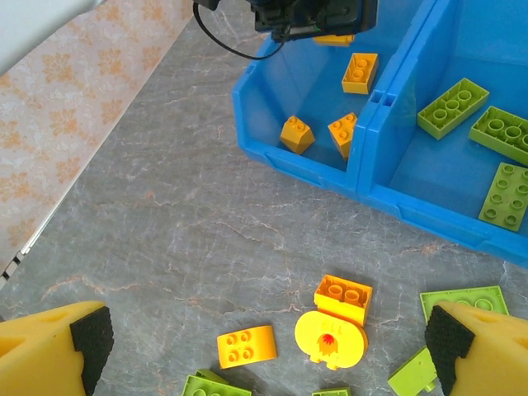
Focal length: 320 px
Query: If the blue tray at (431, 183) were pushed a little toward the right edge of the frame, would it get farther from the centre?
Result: Yes
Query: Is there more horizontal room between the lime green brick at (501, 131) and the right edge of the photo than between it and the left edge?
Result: No
